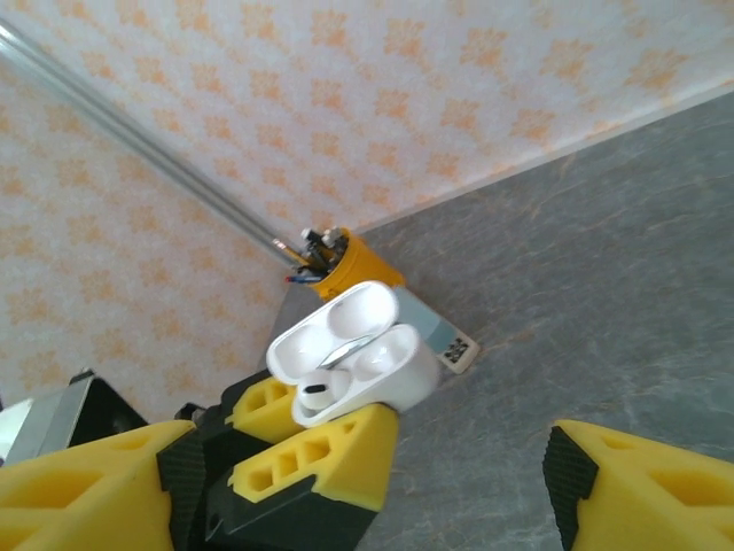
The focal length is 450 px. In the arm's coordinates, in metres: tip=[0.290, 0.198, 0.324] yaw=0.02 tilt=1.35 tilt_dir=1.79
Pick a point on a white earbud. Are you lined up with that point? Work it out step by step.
White earbud: pixel (322, 387)
Where the gripper would land if lowered vertically: below the picture
Gap right in the picture ≈ -0.054 m
Gap up in the picture ≈ 0.052 m
Picture right, in the arm's axes = (cos(yaw), sin(yaw)) = (cos(0.02), sin(0.02)) = (1.000, 0.020)
Picture up, in the arm's axes = (-sin(yaw), cos(yaw)) = (-0.020, 1.000)
Move = gap right × picture right + gap up × picture up = -0.054 × (1.000, 0.020) + 0.052 × (-0.020, 1.000) = (-0.055, 0.051) m
Goal = tip + move = (0.290, 0.198) + (-0.055, 0.051) = (0.235, 0.249) m
Distance to move = √((-0.055)² + 0.051²) = 0.075 m
Lined up (within 0.02 m)? 0.075 ≥ 0.02, so no
